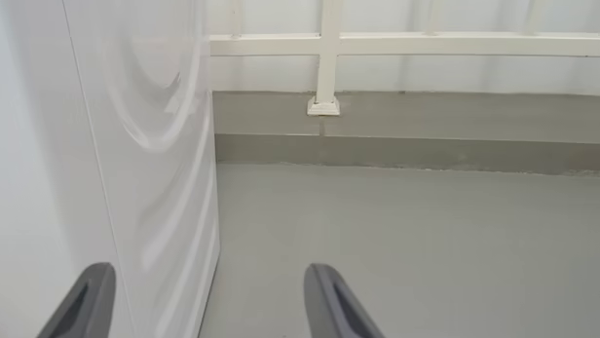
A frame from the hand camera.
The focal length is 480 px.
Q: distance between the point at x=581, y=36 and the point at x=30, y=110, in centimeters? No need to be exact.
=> Just about 124 cm.
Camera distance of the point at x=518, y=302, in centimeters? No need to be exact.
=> The camera is 81 cm from the point at x=518, y=302.
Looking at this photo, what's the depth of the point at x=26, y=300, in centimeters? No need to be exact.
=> The camera is 29 cm from the point at x=26, y=300.
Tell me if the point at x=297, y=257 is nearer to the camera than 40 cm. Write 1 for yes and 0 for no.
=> 0
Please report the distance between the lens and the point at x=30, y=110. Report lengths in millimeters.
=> It's about 232 mm away.
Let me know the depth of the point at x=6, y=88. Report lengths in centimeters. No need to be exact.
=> Its depth is about 22 cm.
